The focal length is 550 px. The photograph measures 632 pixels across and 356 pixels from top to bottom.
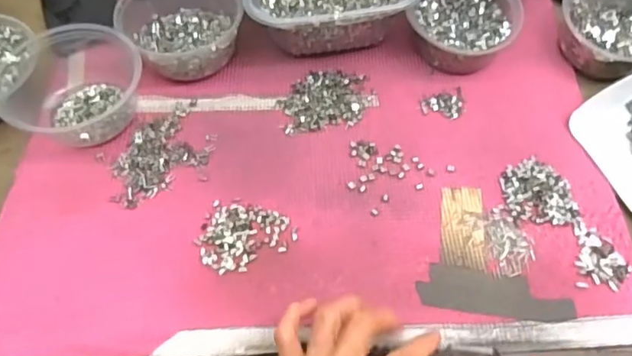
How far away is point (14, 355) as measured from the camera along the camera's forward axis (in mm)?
423

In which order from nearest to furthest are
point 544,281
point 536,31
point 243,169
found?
point 544,281, point 243,169, point 536,31

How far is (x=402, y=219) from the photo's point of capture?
0.466 m

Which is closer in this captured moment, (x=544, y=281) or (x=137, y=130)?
(x=544, y=281)

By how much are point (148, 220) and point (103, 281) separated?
56mm

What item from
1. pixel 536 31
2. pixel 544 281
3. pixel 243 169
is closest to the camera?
pixel 544 281

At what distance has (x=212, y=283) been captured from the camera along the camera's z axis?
44.2 centimetres

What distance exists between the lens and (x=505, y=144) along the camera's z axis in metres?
0.496

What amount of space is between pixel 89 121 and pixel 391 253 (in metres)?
0.291

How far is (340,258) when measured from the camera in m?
0.450

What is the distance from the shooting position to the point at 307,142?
505mm

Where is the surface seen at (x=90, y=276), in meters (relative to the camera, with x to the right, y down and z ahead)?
(-0.170, 0.073, 0.450)

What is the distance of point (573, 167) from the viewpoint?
0.484m

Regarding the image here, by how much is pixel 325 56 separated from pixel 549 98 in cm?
22.9

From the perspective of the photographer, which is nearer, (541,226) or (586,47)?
(541,226)

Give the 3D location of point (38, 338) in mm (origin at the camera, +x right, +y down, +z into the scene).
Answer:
(-195, 112, 428)

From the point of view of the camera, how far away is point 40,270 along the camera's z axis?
0.452 metres

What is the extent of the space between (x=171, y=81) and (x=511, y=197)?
13.35 inches

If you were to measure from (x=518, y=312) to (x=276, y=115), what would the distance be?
0.893ft

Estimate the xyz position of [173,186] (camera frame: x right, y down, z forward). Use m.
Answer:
(-0.120, 0.005, 0.487)

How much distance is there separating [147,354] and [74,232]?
0.384ft

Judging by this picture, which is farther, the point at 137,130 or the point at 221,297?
the point at 137,130

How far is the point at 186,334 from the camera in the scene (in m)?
0.425
